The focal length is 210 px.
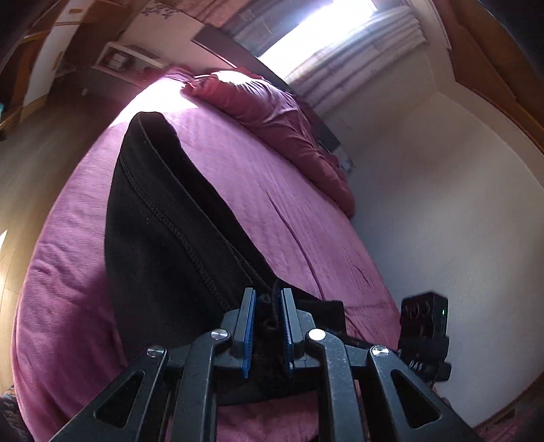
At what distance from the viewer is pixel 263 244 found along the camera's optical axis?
445 mm

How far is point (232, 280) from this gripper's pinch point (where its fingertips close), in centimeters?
2.3

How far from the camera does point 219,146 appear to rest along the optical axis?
59.3cm

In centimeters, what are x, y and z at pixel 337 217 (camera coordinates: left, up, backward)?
(-43.4, 12.0, -125.0)

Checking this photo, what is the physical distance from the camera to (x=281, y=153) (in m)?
1.137

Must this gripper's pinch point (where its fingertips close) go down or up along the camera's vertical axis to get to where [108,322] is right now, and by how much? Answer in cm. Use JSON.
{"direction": "down", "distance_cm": 5.3}

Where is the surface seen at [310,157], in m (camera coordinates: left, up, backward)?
(-0.268, 0.494, -1.213)

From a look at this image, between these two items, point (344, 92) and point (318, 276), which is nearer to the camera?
point (318, 276)

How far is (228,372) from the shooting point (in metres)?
0.063

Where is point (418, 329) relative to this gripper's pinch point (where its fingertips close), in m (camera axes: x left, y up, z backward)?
(-0.178, -0.075, -0.052)

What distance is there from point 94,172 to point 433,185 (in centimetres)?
252.5

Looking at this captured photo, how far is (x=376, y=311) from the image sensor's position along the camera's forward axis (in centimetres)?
79.1

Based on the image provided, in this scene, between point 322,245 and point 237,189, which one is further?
point 322,245

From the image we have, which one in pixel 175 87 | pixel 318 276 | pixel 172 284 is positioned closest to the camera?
pixel 172 284

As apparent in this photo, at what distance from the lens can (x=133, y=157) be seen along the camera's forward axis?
0.418 ft

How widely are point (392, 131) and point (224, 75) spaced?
236.1cm

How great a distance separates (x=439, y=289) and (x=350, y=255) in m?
1.316

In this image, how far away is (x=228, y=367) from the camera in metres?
0.063

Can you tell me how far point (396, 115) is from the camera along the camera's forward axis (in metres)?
1.981

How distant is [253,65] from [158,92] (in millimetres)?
1071

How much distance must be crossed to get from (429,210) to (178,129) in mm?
2216

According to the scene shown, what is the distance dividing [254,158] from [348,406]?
0.804 metres

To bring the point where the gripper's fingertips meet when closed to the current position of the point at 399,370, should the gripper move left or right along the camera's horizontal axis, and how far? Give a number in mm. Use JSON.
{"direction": "right", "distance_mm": 46}

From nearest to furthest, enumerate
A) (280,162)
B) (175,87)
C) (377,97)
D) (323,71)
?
1. (175,87)
2. (280,162)
3. (323,71)
4. (377,97)

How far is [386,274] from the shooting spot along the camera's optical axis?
5.816 feet

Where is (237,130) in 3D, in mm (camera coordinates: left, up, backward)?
(134, 480, -850)

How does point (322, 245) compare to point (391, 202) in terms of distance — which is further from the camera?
point (391, 202)
